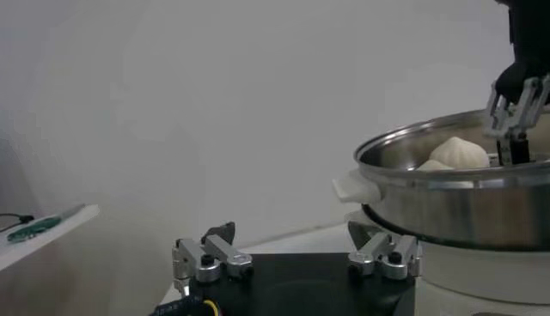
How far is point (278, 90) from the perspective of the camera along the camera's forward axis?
0.631m

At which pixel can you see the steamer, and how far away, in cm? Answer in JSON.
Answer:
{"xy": [464, 202], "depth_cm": 23.9}

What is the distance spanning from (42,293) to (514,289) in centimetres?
100.5

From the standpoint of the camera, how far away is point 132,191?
0.688 m

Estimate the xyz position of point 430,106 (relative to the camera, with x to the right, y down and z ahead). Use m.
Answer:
(0.343, -0.123, 0.631)

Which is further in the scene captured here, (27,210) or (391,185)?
(27,210)

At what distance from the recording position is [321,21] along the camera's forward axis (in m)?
0.599

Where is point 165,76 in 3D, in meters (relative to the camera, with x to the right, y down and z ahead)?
(-0.252, -0.188, 0.630)

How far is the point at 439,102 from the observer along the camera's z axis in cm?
62.9

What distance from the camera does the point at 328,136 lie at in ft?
2.132

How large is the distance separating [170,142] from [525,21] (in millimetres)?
631

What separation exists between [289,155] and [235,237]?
0.245 metres

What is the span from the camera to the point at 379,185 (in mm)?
311

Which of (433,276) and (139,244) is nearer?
(433,276)

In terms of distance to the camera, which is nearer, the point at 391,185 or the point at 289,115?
the point at 391,185

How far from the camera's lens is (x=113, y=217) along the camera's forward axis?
70.3 cm

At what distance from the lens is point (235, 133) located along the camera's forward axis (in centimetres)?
65.3

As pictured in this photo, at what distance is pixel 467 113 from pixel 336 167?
0.286 meters
